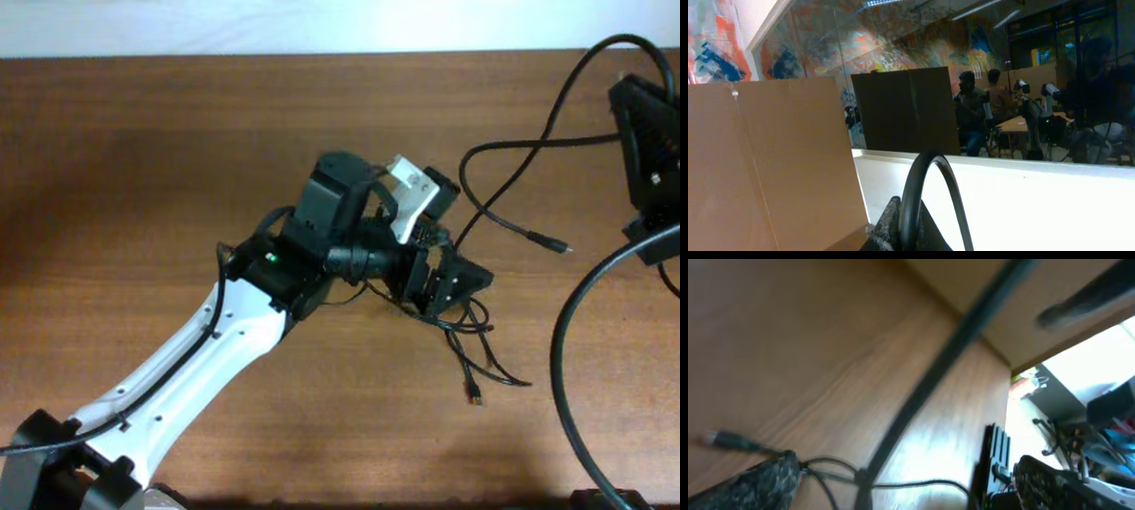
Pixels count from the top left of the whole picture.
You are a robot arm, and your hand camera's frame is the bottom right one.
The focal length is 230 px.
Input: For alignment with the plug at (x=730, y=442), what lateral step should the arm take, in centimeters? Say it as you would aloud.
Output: Left twenty-one centimetres.
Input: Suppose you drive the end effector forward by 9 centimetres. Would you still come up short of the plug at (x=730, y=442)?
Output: Yep.
